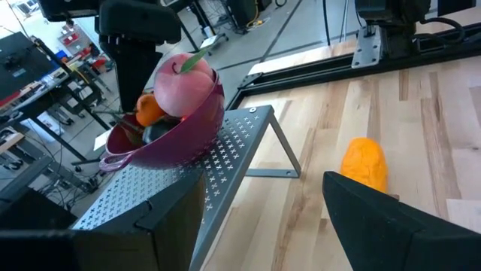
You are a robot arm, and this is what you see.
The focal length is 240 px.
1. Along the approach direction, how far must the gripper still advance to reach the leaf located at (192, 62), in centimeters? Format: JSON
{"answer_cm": 17.1}
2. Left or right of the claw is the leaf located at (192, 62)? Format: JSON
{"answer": "left"}
